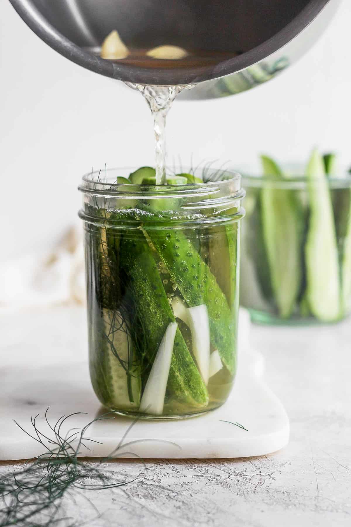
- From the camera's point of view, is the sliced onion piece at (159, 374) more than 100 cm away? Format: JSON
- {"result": false}
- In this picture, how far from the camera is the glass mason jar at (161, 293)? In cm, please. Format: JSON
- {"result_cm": 45.8}
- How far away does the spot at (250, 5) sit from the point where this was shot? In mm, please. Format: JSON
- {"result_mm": 475}
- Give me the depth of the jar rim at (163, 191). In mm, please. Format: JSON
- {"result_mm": 454}
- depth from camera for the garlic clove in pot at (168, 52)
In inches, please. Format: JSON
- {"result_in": 18.8}
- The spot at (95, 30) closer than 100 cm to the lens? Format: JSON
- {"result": true}
